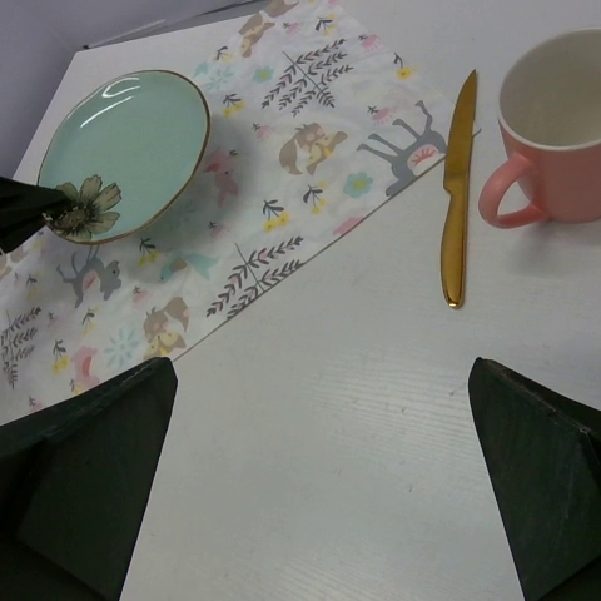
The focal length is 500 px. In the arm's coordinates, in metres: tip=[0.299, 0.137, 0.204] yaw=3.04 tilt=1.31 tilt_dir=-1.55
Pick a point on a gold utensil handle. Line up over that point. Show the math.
Gold utensil handle: pixel (452, 251)
Where the gripper would land: (461, 451)
Offset right in the image ≈ 0.011 m
Offset up in the image ≈ 0.142 m
Image right, in the arm's axes = (cos(yaw), sin(yaw)) = (cos(3.04), sin(3.04)) = (-0.995, 0.101)
Image up, in the arm's axes = (-sin(yaw), cos(yaw)) = (-0.101, -0.995)
Move = offset right × image right + offset up × image up = 0.011 × (-0.995, 0.101) + 0.142 × (-0.101, -0.995) = (-0.025, -0.140) m
New position = tip + move = (0.299, 0.137) + (-0.025, -0.140) = (0.274, -0.003) m
Length of the move = √((-0.025)² + (-0.140)²) = 0.142 m
Already lined up (within 0.02 m)? 0.142 ≥ 0.02, so no
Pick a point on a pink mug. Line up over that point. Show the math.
Pink mug: pixel (580, 97)
Where the gripper would land: (461, 451)
Offset right in the image ≈ 0.108 m
Offset up in the image ≈ 0.192 m
Image right, in the arm's axes = (cos(yaw), sin(yaw)) = (cos(3.04), sin(3.04)) = (-0.995, 0.101)
Image up, in the arm's axes = (-sin(yaw), cos(yaw)) = (-0.101, -0.995)
Move = offset right × image right + offset up × image up = 0.108 × (-0.995, 0.101) + 0.192 × (-0.101, -0.995) = (-0.127, -0.180) m
New position = tip + move = (0.299, 0.137) + (-0.127, -0.180) = (0.172, -0.043) m
Length of the move = √((-0.127)² + (-0.180)²) = 0.220 m
Already lined up (within 0.02 m)? 0.220 ≥ 0.02, so no
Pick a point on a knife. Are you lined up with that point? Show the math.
Knife: pixel (461, 138)
Where the gripper would land: (461, 451)
Offset right in the image ≈ 0.029 m
Offset up in the image ≈ 0.243 m
Image right, in the arm's axes = (cos(yaw), sin(yaw)) = (cos(3.04), sin(3.04)) = (-0.995, 0.101)
Image up, in the arm's axes = (-sin(yaw), cos(yaw)) = (-0.101, -0.995)
Move = offset right × image right + offset up × image up = 0.029 × (-0.995, 0.101) + 0.243 × (-0.101, -0.995) = (-0.053, -0.239) m
New position = tip + move = (0.299, 0.137) + (-0.053, -0.239) = (0.246, -0.102) m
Length of the move = √((-0.053)² + (-0.239)²) = 0.245 m
Lined up (within 0.02 m)? 0.245 ≥ 0.02, so no
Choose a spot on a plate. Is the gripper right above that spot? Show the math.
Plate: pixel (124, 155)
Where the gripper would land: (461, 451)
Offset right in the image ≈ -0.292 m
Offset up in the image ≈ 0.299 m
Image right, in the arm's axes = (cos(yaw), sin(yaw)) = (cos(3.04), sin(3.04)) = (-0.995, 0.101)
Image up, in the arm's axes = (-sin(yaw), cos(yaw)) = (-0.101, -0.995)
Move = offset right × image right + offset up × image up = -0.292 × (-0.995, 0.101) + 0.299 × (-0.101, -0.995) = (0.260, -0.327) m
New position = tip + move = (0.299, 0.137) + (0.260, -0.327) = (0.559, -0.190) m
Length of the move = √(0.260² + (-0.327)²) = 0.418 m
Lined up (within 0.02 m)? 0.418 ≥ 0.02, so no
